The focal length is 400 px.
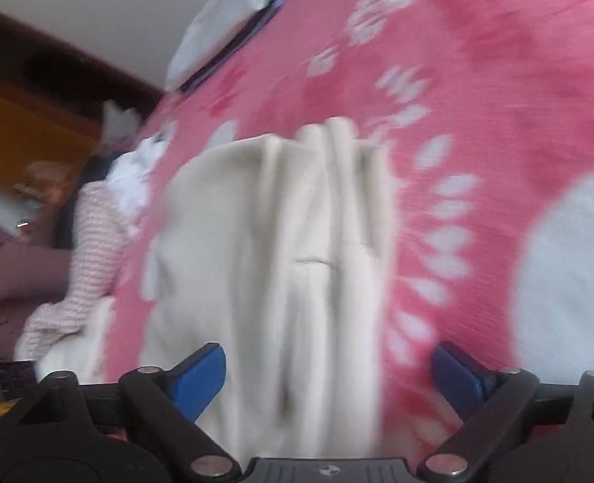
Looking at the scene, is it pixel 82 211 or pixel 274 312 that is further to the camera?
pixel 82 211

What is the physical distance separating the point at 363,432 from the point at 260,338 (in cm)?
6.3

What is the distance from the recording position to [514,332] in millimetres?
120

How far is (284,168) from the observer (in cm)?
20.1

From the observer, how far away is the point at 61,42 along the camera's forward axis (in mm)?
1717

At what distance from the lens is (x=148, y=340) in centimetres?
30.4

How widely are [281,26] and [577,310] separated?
0.481 meters

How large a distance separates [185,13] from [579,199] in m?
1.879

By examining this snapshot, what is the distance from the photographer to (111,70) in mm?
1924

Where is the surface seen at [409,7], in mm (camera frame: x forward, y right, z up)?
(235, 74, 162)

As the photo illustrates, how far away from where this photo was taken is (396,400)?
0.472ft

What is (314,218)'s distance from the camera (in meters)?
0.192

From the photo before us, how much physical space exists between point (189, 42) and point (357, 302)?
71.6cm

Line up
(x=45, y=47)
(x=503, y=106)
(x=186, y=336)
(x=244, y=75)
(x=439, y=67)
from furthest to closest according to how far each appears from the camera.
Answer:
(x=45, y=47), (x=244, y=75), (x=186, y=336), (x=439, y=67), (x=503, y=106)

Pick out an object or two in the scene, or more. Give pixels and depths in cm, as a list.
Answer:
- striped garment (85, 261): 59.7 cm

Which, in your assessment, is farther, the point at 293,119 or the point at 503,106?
the point at 293,119

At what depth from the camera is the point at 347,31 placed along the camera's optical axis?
0.296 m

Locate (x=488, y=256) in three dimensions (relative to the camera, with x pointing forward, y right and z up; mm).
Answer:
(139, 72, -5)
